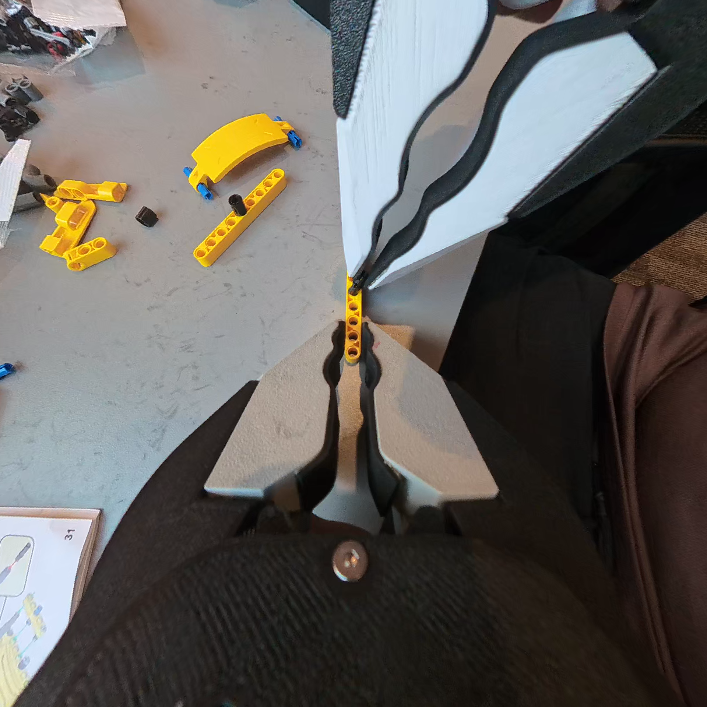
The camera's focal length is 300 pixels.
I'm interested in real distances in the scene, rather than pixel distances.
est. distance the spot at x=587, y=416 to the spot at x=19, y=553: 12.8 inches
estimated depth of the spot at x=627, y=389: 8.4 inches
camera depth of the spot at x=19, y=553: 4.8 inches
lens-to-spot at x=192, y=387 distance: 5.7 inches
